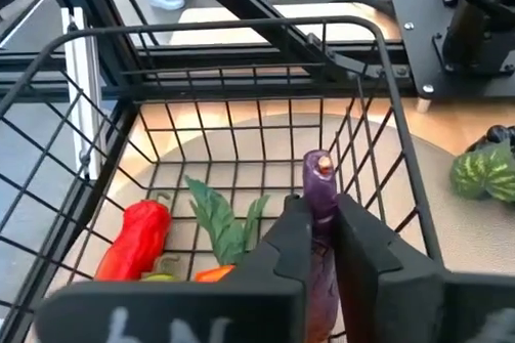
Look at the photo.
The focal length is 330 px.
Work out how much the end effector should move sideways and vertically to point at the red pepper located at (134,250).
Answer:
4.3 inches left and 3.2 inches down to line up with the red pepper located at (134,250).
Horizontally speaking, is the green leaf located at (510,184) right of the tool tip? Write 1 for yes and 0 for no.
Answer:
1
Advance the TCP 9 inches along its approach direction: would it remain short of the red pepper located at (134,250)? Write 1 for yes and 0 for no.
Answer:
0
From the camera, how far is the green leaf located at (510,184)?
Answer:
It's 9.2 inches away.
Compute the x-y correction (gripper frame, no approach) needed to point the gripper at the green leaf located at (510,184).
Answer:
To center the green leaf located at (510,184) on the tool axis, the gripper moves 6.1 inches right and 1.6 inches down.
